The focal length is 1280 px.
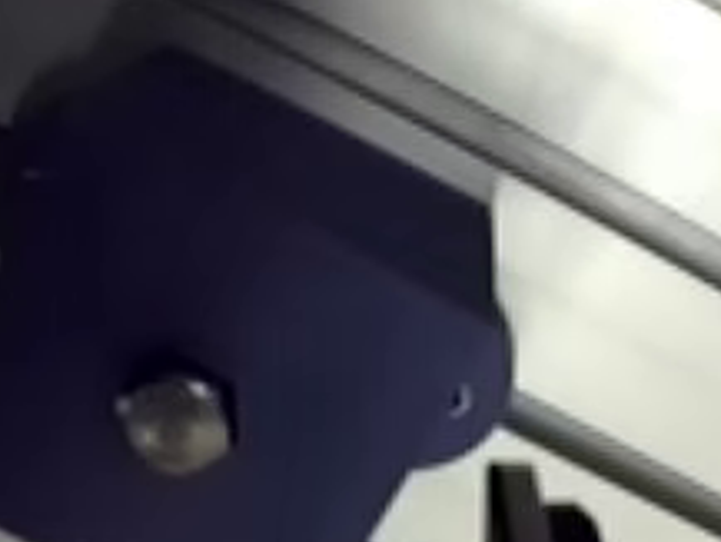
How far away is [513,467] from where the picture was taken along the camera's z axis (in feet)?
0.527

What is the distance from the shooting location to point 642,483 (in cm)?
28.4

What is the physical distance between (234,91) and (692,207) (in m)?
0.095

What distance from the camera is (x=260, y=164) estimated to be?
211 millimetres

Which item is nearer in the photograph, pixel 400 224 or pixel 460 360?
pixel 460 360

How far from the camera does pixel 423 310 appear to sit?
195mm

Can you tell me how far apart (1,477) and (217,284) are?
0.052m

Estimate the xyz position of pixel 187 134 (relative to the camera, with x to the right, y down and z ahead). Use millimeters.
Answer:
(-28, -22, 207)

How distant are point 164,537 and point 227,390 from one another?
3.0cm

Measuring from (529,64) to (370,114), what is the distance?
33mm

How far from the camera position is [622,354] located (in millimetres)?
267

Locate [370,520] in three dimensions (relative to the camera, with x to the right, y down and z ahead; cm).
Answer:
(0.2, 4.1, 20.5)

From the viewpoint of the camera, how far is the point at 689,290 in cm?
26.1

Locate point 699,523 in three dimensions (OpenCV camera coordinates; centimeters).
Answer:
(7.7, 5.7, 28.1)

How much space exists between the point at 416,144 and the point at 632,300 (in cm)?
5.6

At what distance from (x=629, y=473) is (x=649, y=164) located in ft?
0.243

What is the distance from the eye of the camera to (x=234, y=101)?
238 millimetres

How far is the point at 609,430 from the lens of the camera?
27.2 centimetres

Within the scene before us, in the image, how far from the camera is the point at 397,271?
195 mm
